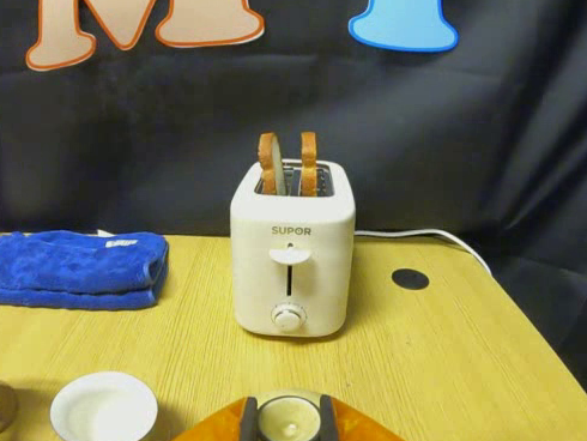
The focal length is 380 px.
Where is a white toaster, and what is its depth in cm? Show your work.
Pixel: (292, 230)
Opposite edges: (231, 249), (351, 249)
Span in the image = 351 - 231 = 120 px
Physical span ≈ 11.3 cm
Distance = focal length * physical span / span in the image = 380 * 11.3 / 120 = 35.8 cm
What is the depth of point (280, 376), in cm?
35.4
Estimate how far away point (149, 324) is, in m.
0.419
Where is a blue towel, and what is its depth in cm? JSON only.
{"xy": [47, 269], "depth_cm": 45.9}
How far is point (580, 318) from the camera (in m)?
0.595
